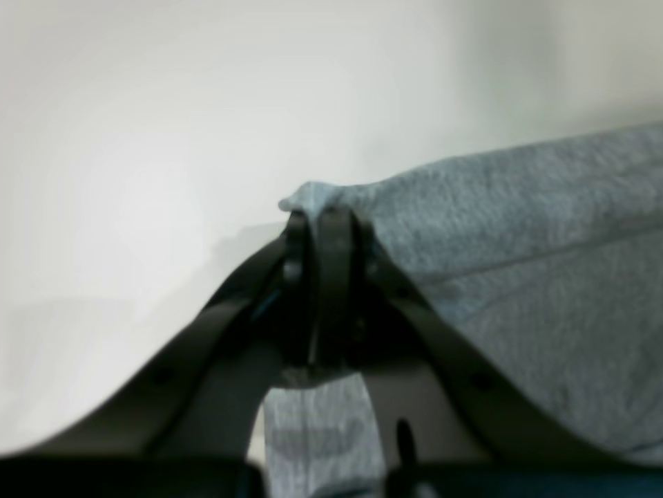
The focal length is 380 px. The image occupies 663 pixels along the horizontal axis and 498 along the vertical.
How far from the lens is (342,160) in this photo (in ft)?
0.61

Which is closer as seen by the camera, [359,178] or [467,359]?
[467,359]

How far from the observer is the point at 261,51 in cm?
18.4

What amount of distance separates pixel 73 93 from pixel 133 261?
8.4 cm

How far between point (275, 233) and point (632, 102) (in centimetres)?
20.8

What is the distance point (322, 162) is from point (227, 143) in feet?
0.15

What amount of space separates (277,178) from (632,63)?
207mm

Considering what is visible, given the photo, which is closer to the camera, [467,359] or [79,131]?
[467,359]

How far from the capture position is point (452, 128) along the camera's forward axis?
7.59 inches

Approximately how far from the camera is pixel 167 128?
7.01 inches

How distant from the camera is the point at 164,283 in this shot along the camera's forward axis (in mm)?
174

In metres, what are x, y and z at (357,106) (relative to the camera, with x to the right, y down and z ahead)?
(0.013, -0.071, 0.188)

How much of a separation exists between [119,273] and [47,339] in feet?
0.14

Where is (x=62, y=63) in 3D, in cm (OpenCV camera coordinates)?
(-12.6, -8.6, 17.4)

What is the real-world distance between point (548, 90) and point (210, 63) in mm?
175

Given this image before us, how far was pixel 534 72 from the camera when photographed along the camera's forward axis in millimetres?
200

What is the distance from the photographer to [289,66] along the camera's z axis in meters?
0.18

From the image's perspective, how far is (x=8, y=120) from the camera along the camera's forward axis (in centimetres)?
17.1

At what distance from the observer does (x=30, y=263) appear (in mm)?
169

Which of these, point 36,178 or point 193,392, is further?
point 36,178

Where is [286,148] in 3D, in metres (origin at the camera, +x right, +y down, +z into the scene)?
(-0.022, -0.049, 0.183)
